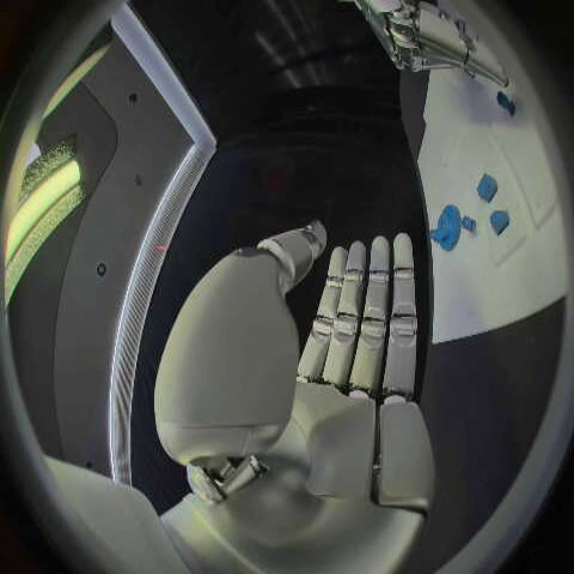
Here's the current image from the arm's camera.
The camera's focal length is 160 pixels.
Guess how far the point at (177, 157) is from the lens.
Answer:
1.21 metres.
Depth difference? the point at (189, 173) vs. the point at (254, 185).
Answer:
0.38 metres.
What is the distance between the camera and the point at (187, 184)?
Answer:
1.32 metres.
